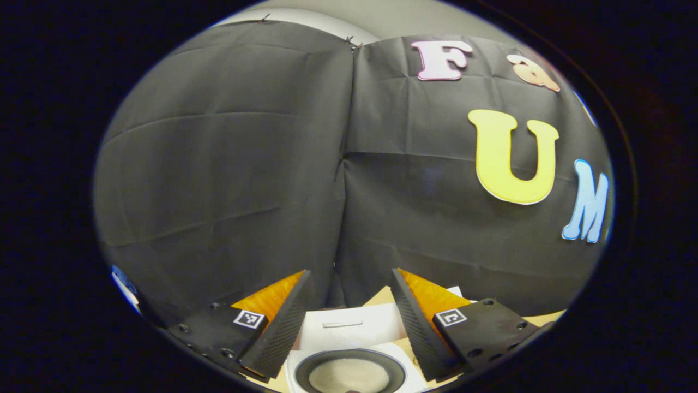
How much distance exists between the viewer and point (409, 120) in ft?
1.810

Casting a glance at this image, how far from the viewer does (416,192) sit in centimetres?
58.3

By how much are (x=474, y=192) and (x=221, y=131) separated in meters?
0.826

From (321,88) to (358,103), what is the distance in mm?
180

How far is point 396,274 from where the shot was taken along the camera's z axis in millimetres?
132

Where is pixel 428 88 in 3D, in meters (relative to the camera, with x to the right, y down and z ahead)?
(0.295, -0.474, 0.478)

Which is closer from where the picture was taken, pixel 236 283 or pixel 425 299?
pixel 425 299

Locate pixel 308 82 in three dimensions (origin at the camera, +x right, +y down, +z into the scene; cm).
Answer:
(-16.2, -51.4, 51.5)

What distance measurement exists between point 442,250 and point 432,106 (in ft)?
1.952

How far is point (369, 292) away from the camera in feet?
2.633

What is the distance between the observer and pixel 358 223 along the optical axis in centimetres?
76.0

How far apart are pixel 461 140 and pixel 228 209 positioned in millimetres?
797

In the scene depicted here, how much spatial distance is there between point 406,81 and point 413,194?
1.708ft

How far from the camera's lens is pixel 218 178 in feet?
1.386

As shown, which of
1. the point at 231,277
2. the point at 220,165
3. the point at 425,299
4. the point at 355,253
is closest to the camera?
the point at 425,299

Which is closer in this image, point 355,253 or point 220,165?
point 220,165

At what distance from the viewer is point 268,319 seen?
6.7cm

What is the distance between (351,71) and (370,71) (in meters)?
0.090

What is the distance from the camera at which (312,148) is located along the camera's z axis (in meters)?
0.599

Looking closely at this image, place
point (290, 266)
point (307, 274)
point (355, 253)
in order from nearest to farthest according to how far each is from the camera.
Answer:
1. point (307, 274)
2. point (290, 266)
3. point (355, 253)

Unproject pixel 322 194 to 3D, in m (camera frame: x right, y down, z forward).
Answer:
(-0.108, -0.021, 0.666)

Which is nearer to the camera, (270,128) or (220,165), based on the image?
(220,165)

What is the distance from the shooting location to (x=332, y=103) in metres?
0.603
